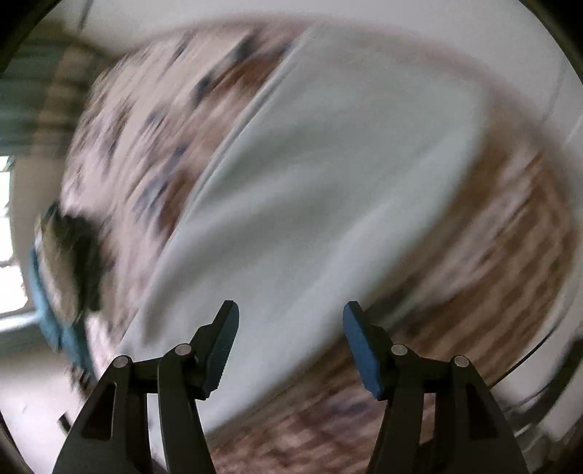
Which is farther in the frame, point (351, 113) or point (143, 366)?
point (351, 113)

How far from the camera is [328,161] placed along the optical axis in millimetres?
129

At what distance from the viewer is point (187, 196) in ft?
0.62

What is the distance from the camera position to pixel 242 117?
0.520 feet

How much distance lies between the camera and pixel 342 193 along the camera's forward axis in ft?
0.42

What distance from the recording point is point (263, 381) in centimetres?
15.6

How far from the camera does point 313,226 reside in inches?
5.38

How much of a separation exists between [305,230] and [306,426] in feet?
0.57

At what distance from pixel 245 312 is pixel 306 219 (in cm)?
8.3

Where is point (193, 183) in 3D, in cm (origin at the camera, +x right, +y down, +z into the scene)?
(-8.9, -5.6, 18.4)

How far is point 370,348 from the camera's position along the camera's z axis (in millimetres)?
74

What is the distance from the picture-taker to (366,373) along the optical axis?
2.85 inches

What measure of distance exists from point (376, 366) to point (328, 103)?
0.15 meters

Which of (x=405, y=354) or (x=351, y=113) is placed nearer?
(x=405, y=354)

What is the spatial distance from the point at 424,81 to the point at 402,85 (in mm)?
17

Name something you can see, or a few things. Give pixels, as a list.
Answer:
- pants (328, 164)

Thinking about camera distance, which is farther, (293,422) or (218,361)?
(293,422)

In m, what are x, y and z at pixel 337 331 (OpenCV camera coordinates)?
(0.030, 0.056, 0.132)
